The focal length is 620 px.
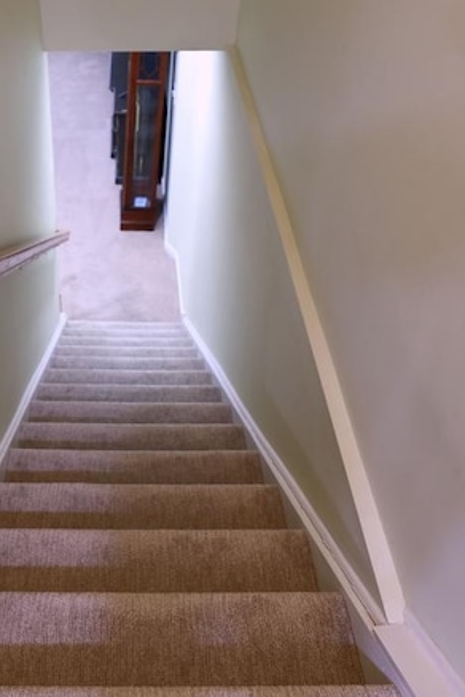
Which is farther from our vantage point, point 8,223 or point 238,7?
point 238,7

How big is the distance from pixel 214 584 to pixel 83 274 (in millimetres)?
4915

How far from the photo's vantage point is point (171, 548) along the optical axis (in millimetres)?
1698

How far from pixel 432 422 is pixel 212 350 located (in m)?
2.53

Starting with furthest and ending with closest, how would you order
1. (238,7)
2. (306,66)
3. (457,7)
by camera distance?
(238,7) > (306,66) > (457,7)

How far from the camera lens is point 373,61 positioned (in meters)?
1.30

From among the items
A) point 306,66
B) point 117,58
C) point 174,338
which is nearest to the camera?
point 306,66

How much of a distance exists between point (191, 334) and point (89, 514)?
2761mm

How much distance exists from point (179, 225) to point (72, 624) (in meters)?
4.45

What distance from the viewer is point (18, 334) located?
2538 mm

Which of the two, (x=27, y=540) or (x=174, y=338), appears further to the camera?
(x=174, y=338)

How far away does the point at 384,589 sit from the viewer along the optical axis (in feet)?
4.46

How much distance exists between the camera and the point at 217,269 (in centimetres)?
356

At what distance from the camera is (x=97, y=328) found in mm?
5082

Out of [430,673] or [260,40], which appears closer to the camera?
[430,673]

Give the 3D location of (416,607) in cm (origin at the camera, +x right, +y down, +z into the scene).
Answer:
(31, 45, 129)

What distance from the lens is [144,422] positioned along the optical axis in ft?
9.44

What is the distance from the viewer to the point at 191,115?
4655mm

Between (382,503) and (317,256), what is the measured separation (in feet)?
2.12

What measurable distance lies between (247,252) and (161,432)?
83 centimetres

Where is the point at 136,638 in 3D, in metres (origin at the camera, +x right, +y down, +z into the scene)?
(-0.22, 0.59, 1.39)

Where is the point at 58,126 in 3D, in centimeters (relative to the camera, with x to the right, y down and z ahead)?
(-198, -254, 650)

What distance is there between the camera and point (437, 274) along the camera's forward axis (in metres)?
1.10
